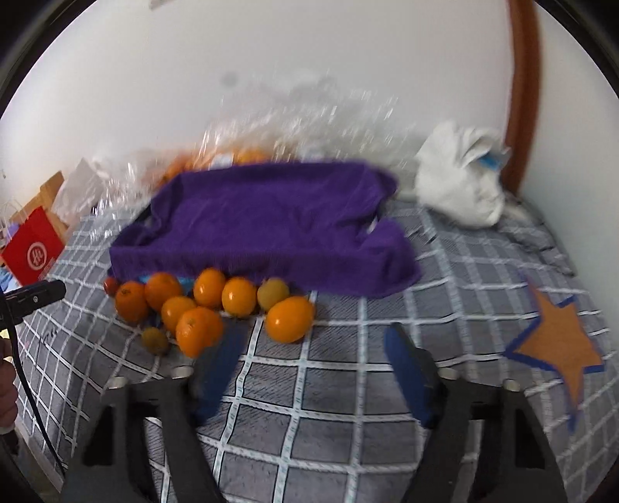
Let me know the depth of the point at column 170, row 289. (Unit: millimetres) 189mm.
nearer the camera? the point at column 441, row 148 or the point at column 366, row 429 The point at column 366, row 429.
The point at column 331, row 418 or the point at column 225, row 279: which one is nearer the camera? The point at column 331, row 418.
I'd like the distance from the camera to the point at column 402, row 413. (Unit: millimetres) 129mm.
the camera and the point at column 468, row 358 less than 300mm apart? (yes/no) Yes.
